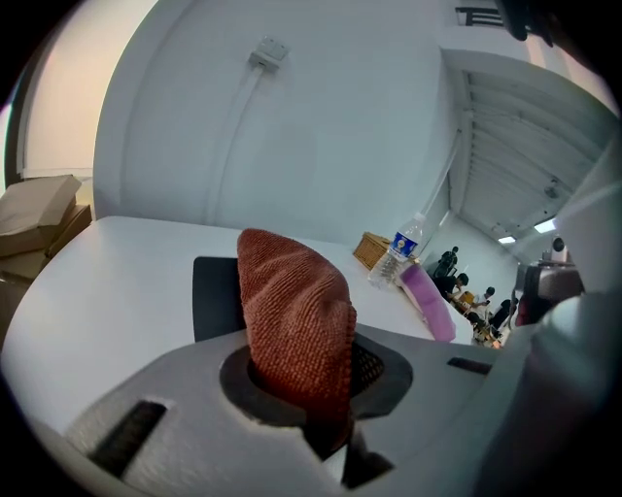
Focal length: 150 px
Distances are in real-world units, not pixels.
1. What is the Euclidean distance between the spot at pixel (x=190, y=290) and the spot at pixel (x=281, y=280)?
18.7 centimeters.
2. Not the pixel distance, the real one: how far is the spot at pixel (x=224, y=123) from the spot at pixel (x=263, y=321)?
45.2 centimeters.
3. Tell me how much more distant the spot at pixel (x=190, y=290) is than the spot at pixel (x=214, y=277).
7.1 centimeters.
4. Tell me how far into the scene the spot at pixel (x=389, y=302) sits, measured from the camera.
34.6 centimeters.
5. If you measured from the camera, would the spot at pixel (x=224, y=123) or the spot at pixel (x=281, y=280) be closer?
The spot at pixel (x=281, y=280).
6. Need depth of the spot at pixel (x=292, y=368) from the camera.
5.9 centimeters.
